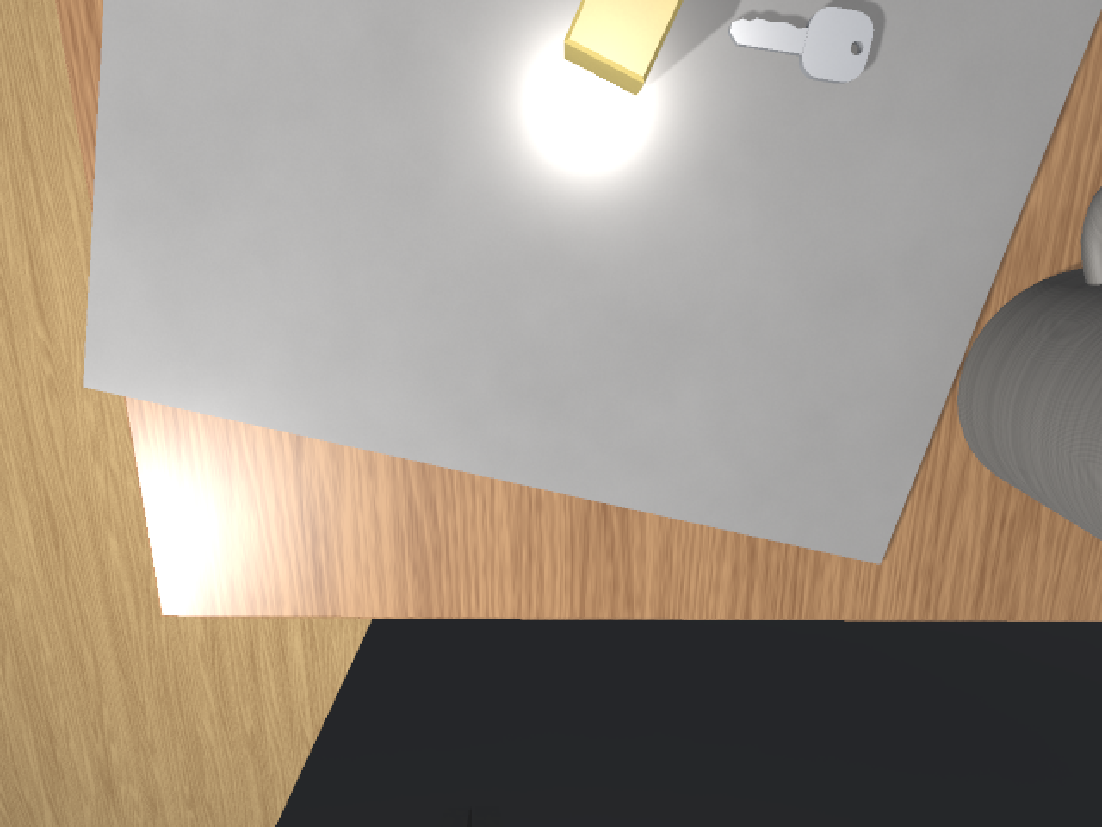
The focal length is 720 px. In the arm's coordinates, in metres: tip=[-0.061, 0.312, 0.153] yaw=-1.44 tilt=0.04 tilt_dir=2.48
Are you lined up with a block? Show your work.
Block: pixel (619, 38)
Spot straight below the gripper: (532, 425)
Offset right in the image ≈ 0.028 m
Offset up in the image ≈ 0.122 m
Image right, in the arm's axes = (cos(yaw), sin(yaw)) = (cos(-1.44), sin(-1.44)) = (0.130, -0.991)
Image up, in the arm's axes = (-sin(yaw), cos(yaw)) = (0.991, 0.130)
Move = offset right · image right + offset up · image up = 0.028 · (0.130, -0.991) + 0.122 · (0.991, 0.130) = (0.125, -0.012) m
Goal = tip + move = (-0.061, 0.312) + (0.125, -0.012) = (0.064, 0.300) m
Distance to move = √(0.125² + (-0.012)²) = 0.126 m
Lined up (within 0.02 m)? 0.126 ≥ 0.02, so no
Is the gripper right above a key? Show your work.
Key: pixel (813, 42)
Spot straight below the gripper: (532, 425)
Offset right in the image ≈ 0.090 m
Offset up in the image ≈ 0.125 m
Image right, in the arm's axes = (cos(yaw), sin(yaw)) = (cos(-1.44), sin(-1.44)) = (0.130, -0.991)
Image up, in the arm's axes = (-sin(yaw), cos(yaw)) = (0.991, 0.130)
Move = offset right · image right + offset up · image up = 0.090 · (0.130, -0.991) + 0.125 · (0.991, 0.130) = (0.136, -0.073) m
Goal = tip + move = (-0.061, 0.312) + (0.136, -0.073) = (0.075, 0.239) m
Distance to move = √(0.136² + (-0.073)²) = 0.154 m
Lined up (within 0.02 m)? 0.154 ≥ 0.02, so no
